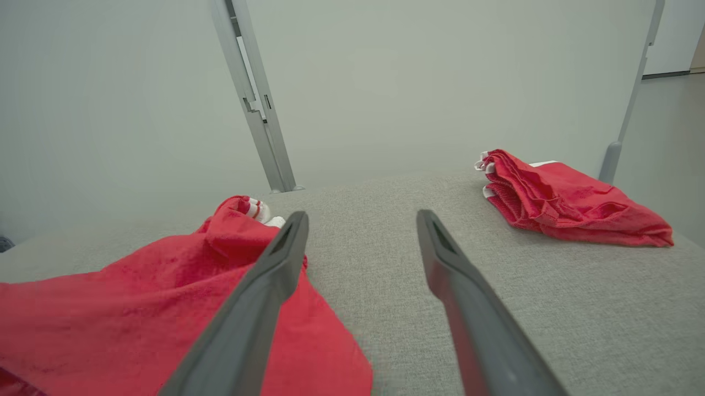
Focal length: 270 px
Determine whether the surface at <602, 29> is positioned at a distance of less than 30 cm from the camera. Format: JSON
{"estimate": false}
What's the z-distance of the surface at <174, 307> from the camera in centimeters? Format: JSON
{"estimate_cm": 21.8}
Find the real distance, not the image one, between the surface at <56, 197> and the surface at <286, 268>. [centimeters] Format: JSON
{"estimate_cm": 114.0}
Can you tell how far the surface at <56, 197> is from the camera in centimeters? Format: JSON
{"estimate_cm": 79.6}
How far away does the surface at <623, 105> sit from the point where this was shot in centimeters? Format: JSON
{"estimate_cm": 71.9}
Between the surface at <286, 268> and the surface at <476, 83>, which is further from where the shot was taken? Format: JSON
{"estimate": "surface at <476, 83>"}
The surface at <450, 93> — depth in centimeters? Format: JSON
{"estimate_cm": 69.6}
